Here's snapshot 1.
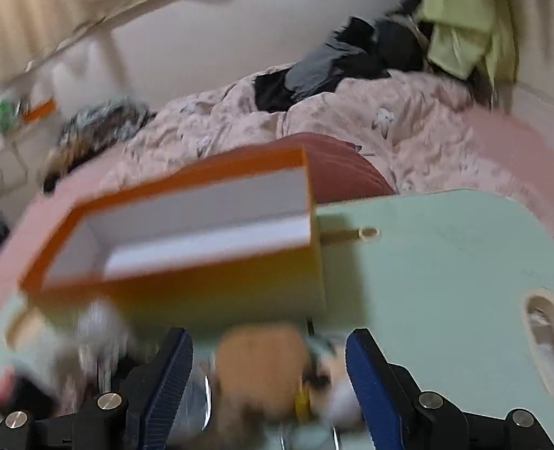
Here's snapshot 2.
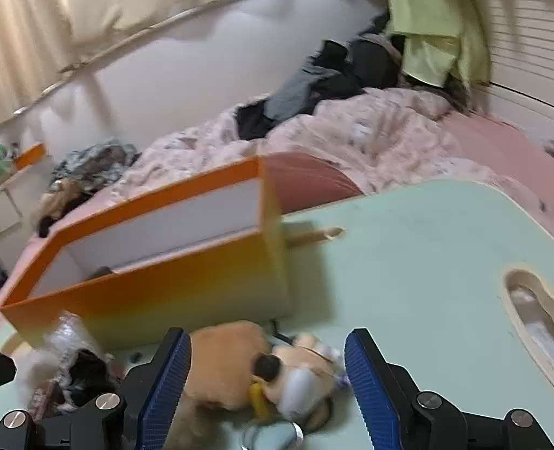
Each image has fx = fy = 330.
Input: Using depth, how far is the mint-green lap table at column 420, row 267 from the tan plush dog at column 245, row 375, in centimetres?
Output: About 13.5cm.
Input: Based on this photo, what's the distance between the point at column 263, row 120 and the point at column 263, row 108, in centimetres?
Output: About 7.0cm.
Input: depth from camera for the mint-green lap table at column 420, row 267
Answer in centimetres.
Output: About 21.0cm.
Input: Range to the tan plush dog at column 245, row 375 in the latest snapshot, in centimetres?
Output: About 15.0cm.
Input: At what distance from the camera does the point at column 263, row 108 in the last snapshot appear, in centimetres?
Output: About 116.8cm.
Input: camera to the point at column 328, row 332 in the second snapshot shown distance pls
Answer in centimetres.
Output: About 18.8cm.
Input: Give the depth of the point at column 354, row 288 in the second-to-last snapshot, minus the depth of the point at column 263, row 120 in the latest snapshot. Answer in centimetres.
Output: -90.4cm.
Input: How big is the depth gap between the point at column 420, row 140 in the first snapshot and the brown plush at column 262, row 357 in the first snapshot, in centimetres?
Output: About 49.4cm.
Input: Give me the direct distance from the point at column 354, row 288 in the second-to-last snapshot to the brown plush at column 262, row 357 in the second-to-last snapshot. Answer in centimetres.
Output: About 9.3cm.
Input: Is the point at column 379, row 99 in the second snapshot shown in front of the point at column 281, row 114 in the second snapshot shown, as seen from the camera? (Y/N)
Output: Y.
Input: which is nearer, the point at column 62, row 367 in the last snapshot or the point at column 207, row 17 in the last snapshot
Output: The point at column 62, row 367 in the last snapshot.
